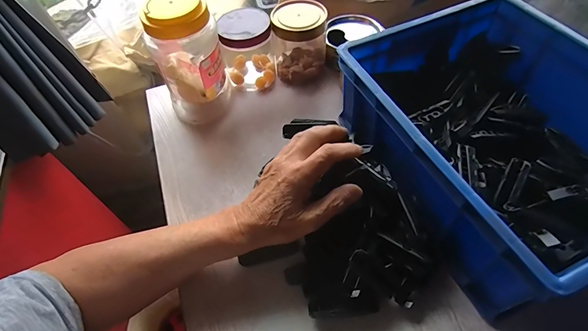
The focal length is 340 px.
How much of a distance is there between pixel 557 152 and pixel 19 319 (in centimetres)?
59.5

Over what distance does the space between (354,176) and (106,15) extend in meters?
1.168

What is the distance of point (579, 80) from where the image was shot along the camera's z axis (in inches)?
16.55

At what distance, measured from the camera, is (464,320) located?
34.8 cm

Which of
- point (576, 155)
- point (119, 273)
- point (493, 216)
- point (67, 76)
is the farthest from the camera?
point (67, 76)

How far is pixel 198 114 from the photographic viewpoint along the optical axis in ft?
1.771

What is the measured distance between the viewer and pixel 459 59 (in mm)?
502

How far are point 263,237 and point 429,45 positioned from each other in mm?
343

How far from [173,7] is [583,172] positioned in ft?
1.810

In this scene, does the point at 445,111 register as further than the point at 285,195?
Yes

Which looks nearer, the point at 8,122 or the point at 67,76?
the point at 8,122

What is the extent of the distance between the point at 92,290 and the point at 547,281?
1.272 ft

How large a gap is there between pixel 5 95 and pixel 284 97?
472 millimetres

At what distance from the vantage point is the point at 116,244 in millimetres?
346

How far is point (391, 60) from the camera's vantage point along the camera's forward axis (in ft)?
1.528

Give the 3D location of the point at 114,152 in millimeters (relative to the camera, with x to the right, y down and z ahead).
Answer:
(-576, -39, 1068)

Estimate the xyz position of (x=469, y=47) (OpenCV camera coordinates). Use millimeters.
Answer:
(260, -173, 505)

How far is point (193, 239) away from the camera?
34.3 centimetres

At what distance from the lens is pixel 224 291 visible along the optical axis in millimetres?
375

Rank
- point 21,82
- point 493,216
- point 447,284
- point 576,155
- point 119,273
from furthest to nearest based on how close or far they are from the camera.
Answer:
point 21,82 → point 576,155 → point 447,284 → point 119,273 → point 493,216

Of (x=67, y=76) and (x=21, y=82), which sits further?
(x=67, y=76)

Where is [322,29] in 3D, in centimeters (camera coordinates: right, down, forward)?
(4.2, -20.2, 50.9)

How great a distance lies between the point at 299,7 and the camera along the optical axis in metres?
0.529
